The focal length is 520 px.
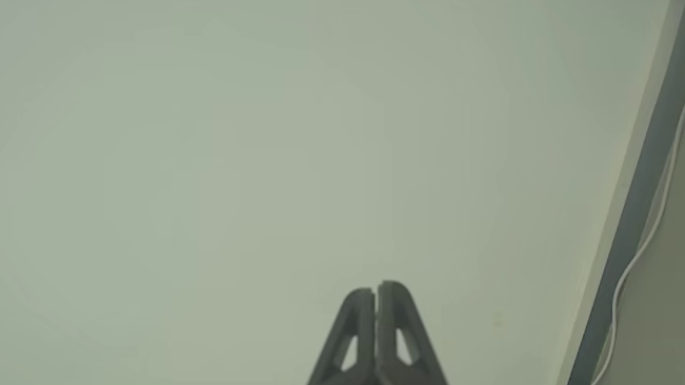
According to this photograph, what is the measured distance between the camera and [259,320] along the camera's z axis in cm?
83.0

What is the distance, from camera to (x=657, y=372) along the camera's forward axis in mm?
744

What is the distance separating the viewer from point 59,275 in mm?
773

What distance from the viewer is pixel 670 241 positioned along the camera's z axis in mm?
739

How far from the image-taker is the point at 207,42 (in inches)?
26.71

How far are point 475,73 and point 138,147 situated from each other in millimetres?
464

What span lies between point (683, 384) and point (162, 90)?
81.9 cm

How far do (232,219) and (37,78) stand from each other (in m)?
0.294

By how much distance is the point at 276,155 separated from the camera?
29.00 inches

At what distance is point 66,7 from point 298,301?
495 millimetres

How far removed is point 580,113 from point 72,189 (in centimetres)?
72.2

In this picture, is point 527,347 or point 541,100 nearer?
point 541,100

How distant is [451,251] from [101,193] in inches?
20.43

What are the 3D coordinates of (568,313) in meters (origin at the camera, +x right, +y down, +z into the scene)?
(0.396, 0.213, 0.876)

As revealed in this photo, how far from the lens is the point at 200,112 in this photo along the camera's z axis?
0.707 metres

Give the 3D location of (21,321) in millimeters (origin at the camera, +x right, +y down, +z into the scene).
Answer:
(-494, 198, 797)

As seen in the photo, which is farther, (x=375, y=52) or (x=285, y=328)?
(x=285, y=328)

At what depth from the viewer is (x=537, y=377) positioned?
3.032 feet

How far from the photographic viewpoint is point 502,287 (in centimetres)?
84.6

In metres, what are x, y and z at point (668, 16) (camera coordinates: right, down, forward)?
(0.439, -0.239, 0.701)

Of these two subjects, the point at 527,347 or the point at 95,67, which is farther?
the point at 527,347
